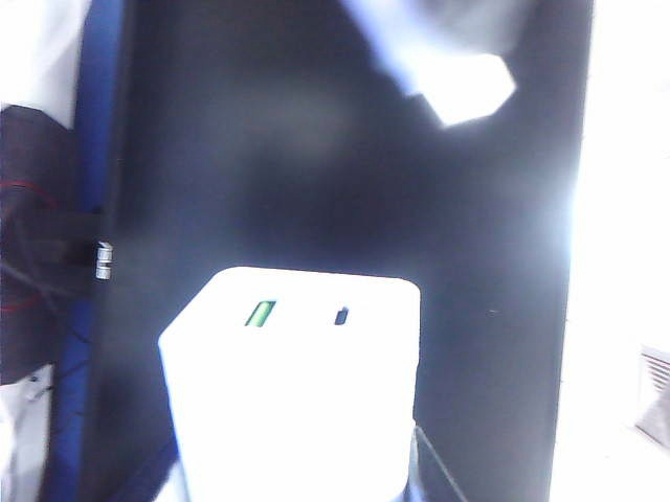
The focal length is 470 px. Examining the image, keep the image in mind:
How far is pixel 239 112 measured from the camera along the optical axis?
1.211 feet

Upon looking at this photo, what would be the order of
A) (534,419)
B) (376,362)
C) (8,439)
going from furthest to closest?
(8,439) > (534,419) > (376,362)

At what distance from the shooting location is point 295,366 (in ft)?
0.252

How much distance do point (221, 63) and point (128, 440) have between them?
0.305 m

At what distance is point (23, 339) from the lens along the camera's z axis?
48.1cm

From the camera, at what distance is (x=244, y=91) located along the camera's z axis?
369mm

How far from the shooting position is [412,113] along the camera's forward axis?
13.48 inches

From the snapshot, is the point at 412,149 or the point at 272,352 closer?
the point at 272,352

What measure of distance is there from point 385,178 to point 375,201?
18 mm

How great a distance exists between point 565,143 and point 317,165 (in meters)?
0.172

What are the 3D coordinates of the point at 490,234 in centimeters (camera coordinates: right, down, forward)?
(10.4, -1.0, 33.2)

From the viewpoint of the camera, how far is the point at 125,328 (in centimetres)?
38.0

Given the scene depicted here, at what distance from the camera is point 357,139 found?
0.350 m

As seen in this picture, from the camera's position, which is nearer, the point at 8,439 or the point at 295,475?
the point at 295,475

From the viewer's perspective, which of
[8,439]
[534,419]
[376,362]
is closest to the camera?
[376,362]

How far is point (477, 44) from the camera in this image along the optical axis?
334mm

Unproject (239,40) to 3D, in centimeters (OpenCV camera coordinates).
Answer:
(-7.9, -16.3, 37.2)

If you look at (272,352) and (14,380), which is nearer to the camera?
(272,352)

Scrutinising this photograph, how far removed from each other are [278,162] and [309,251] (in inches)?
2.83

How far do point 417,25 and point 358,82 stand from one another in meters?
0.056

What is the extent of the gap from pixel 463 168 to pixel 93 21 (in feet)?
1.496

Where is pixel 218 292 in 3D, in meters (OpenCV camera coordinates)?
(-0.025, 0.009, 0.095)

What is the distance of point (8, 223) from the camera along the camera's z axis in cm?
44.0
